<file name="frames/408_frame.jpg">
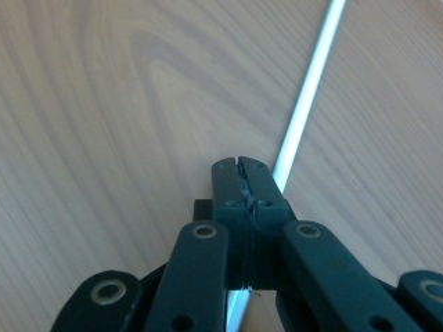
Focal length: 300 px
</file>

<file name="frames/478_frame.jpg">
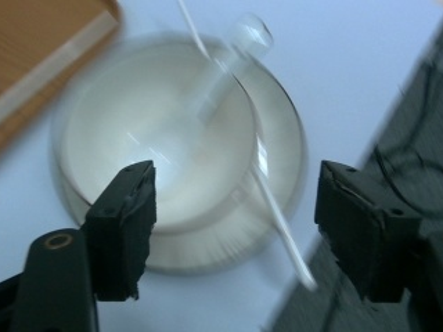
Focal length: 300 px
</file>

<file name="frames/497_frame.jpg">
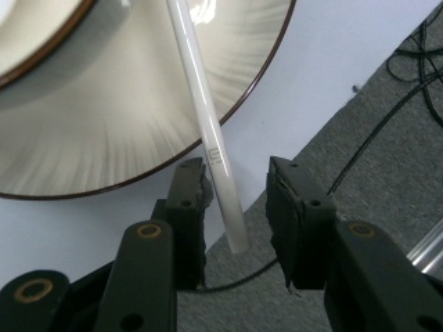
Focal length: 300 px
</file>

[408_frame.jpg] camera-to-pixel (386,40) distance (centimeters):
12.6
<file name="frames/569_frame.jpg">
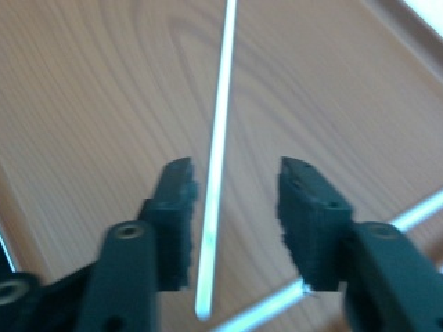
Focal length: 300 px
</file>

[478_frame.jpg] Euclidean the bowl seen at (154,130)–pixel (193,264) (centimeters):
9.6
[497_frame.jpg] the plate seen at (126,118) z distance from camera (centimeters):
12.1
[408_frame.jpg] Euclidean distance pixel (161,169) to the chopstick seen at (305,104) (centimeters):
6.2
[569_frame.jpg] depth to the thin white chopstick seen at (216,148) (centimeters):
16.9
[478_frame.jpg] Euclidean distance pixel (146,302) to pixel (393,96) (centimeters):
28.3
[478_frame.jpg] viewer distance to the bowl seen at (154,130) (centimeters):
21.3
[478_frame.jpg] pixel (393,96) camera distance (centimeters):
29.0
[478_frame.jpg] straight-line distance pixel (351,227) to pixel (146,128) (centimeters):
16.4
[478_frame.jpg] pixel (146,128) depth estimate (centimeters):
21.3
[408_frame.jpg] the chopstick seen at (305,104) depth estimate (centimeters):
12.0
